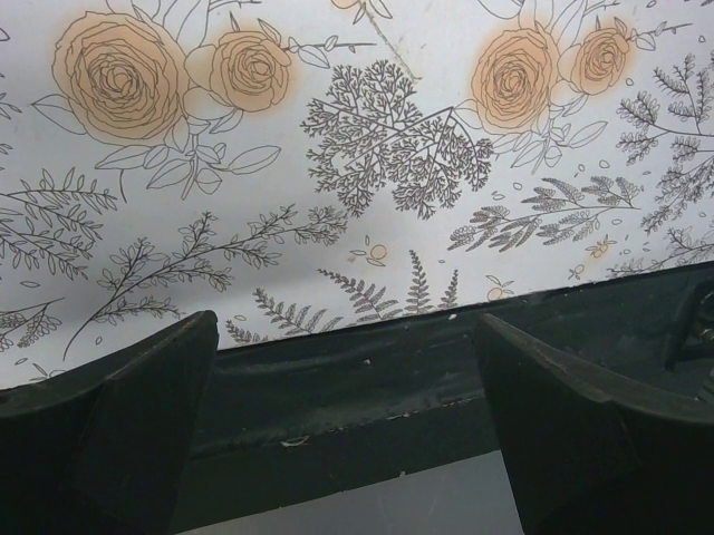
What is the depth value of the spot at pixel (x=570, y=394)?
87 millimeters

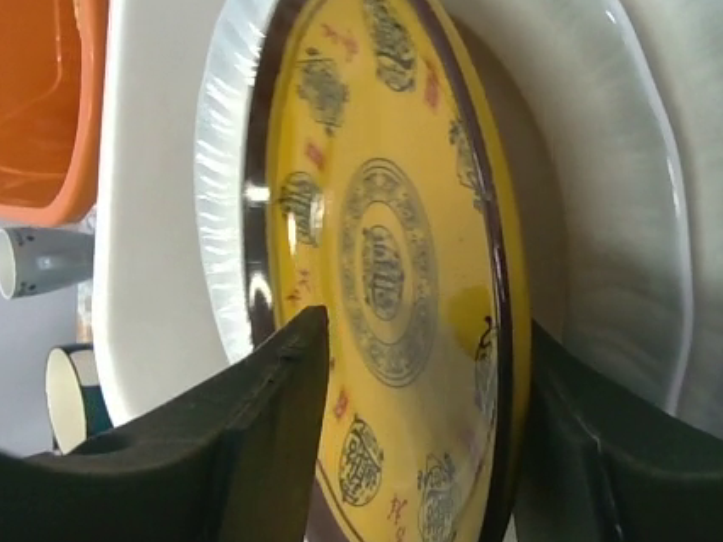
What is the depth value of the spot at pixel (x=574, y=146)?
112 millimeters

